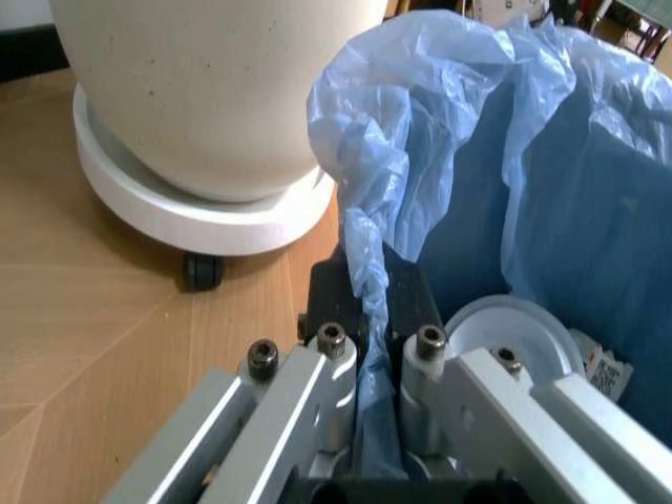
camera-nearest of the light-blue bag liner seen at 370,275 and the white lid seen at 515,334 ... the light-blue bag liner
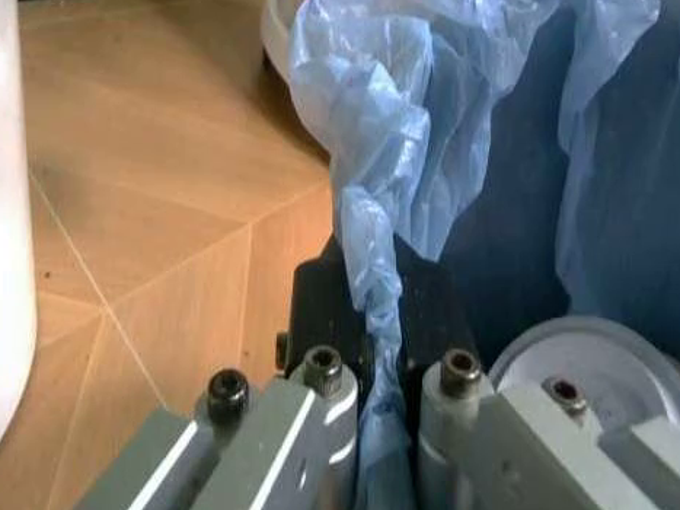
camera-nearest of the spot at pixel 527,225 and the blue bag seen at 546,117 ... the blue bag seen at 546,117
